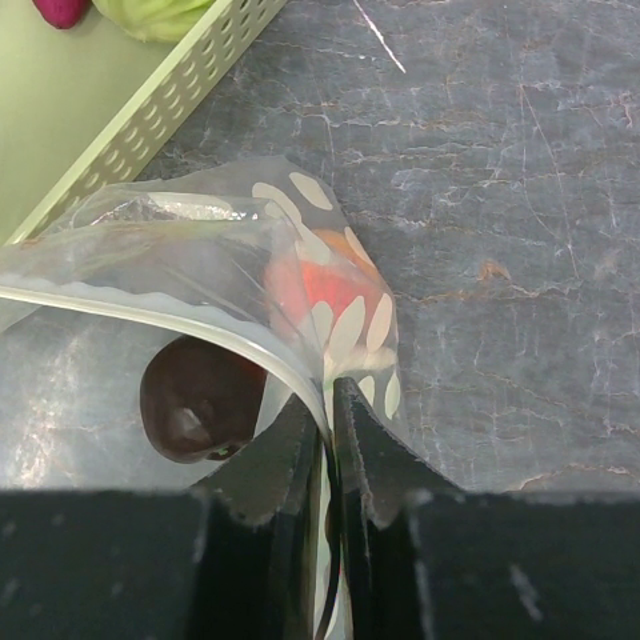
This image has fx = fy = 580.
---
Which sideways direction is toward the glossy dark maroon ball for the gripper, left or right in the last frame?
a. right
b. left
b.
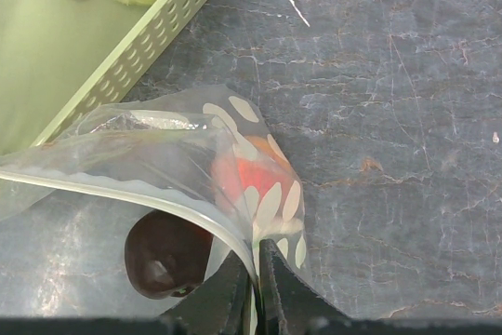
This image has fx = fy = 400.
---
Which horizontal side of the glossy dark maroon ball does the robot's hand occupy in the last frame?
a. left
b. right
b.
